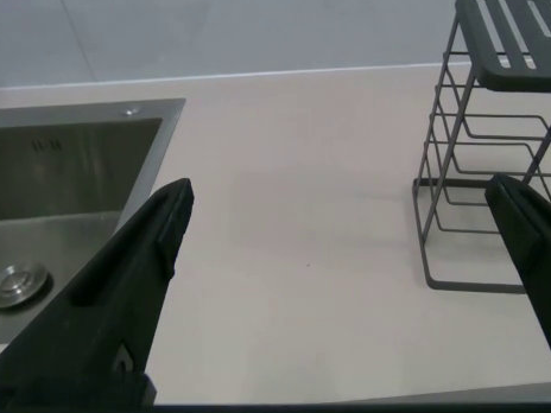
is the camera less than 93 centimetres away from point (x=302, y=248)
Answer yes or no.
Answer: Yes.
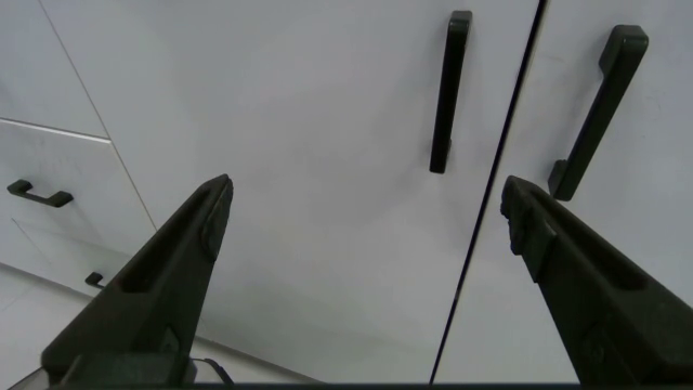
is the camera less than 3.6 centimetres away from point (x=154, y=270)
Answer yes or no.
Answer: No.
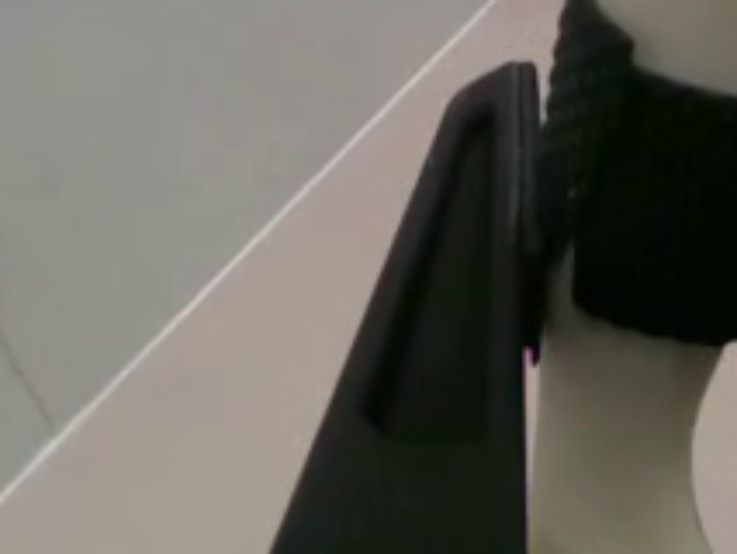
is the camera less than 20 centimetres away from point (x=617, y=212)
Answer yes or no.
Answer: Yes.
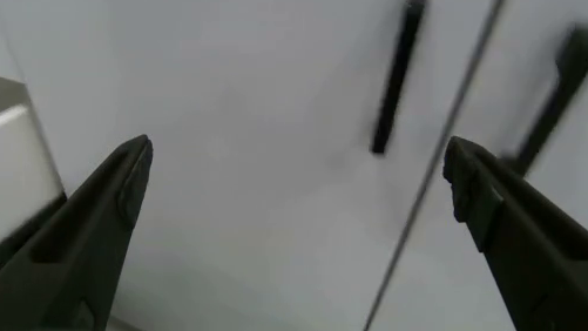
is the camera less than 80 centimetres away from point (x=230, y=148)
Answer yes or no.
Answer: Yes.
